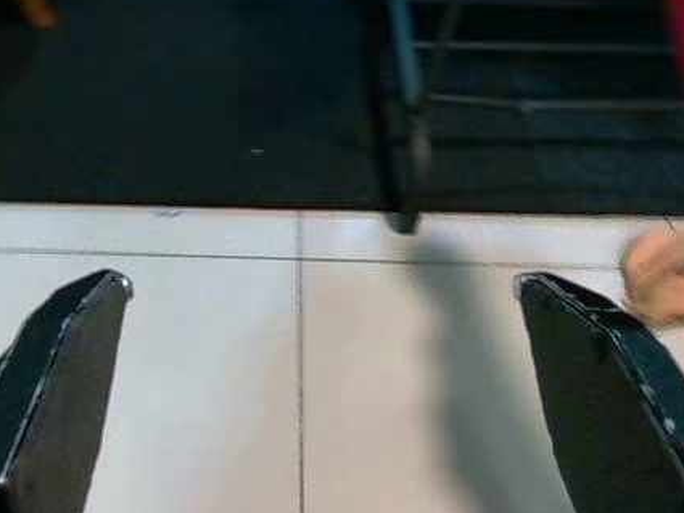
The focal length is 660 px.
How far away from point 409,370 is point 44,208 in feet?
1.795

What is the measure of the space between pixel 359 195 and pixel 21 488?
0.906 meters

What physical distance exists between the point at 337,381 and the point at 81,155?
1.636ft

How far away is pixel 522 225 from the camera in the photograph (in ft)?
3.240

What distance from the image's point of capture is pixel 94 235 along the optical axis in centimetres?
87.6

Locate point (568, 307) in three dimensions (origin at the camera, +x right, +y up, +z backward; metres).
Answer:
(0.032, -0.007, -0.098)

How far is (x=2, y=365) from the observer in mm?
76

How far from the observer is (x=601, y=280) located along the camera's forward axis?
962 millimetres

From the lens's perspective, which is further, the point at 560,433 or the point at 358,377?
the point at 358,377

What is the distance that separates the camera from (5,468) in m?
0.065

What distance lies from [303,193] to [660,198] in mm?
555

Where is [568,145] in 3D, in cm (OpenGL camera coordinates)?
(36.4, 18.1, -108.0)

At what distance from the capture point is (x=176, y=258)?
2.882 ft

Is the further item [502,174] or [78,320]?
[502,174]

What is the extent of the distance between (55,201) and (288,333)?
0.380m

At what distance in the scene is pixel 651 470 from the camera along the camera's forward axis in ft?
0.257

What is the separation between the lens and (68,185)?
90.3cm

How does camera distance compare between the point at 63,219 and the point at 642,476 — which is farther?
the point at 63,219

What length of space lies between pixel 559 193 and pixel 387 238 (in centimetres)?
28.7

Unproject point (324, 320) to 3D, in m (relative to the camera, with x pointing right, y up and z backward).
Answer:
(-0.025, -0.083, -0.869)

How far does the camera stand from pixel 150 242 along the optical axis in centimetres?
88.5
